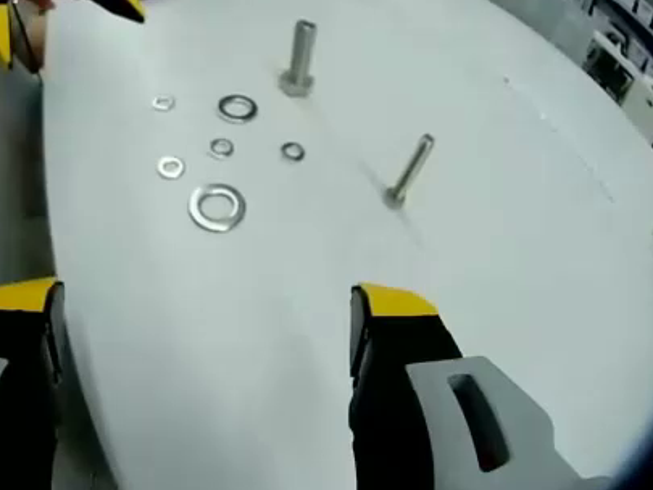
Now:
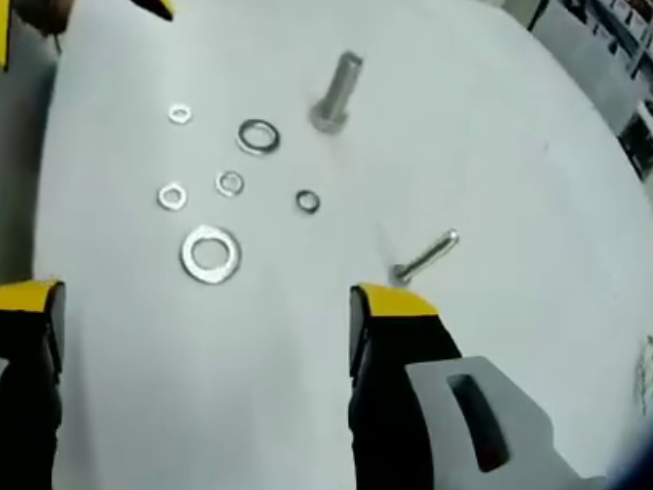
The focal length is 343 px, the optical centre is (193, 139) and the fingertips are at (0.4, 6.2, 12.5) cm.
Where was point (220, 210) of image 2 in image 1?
[215, 171]
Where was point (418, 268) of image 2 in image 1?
[408, 181]
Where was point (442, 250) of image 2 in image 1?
[423, 155]
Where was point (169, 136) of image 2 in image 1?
[156, 121]
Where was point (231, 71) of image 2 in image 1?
[202, 61]
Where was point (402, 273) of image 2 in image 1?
[394, 193]
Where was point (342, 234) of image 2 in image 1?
[329, 176]
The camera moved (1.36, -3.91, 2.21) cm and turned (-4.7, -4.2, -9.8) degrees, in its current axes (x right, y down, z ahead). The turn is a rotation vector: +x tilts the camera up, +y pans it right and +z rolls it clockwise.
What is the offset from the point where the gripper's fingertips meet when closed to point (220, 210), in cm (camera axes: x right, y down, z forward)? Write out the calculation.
Same point in image 1: (215, 171)
Lens distortion: small
With the camera's turn undone = (215, 171) rotated by (4.7, 4.2, 9.8) degrees = (237, 148)
Disparity in y = 148 - 210 = -62 px
Pixels from centre = 148 - 139 = 9 px
Depth = (focal length · move down - pixels from centre · move ahead) / disparity = (343 · (-3.91) - 9 · 2.21) / (-62) = (-1341.13 - 19.89) / (-62) = -1361.02 / (-62) = 22.0 cm
Right of the camera = (x - centre x) · depth / focal length = (220 - 193) · 22.0 / 343 = 1.7 cm
Down from the camera = (y - centre y) · depth / focal length = (210 - 139) · 22.0 / 343 = 4.6 cm
From the fingertips = (right, down, depth) - fingertips = (1.7, 4.6, 22.0) - (0.4, 6.2, 12.5) = (1.3, -1.6, 9.5) cm
Is that point where the fingertips would close? no
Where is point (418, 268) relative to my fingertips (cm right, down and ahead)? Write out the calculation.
Same point in image 1: (408, 181)
Lens distortion: too large to triangulate
Estimated depth ≈ 16.3 cm
Right of the camera ≈ 13.5 cm
Down from the camera ≈ 7.8 cm
From the fingertips = (right, down, depth) - fingertips = (13.5, 7.8, 16.3) - (0.4, 6.2, 12.5) = (13.1, 1.6, 3.8) cm
Is that point where the fingertips would close? no
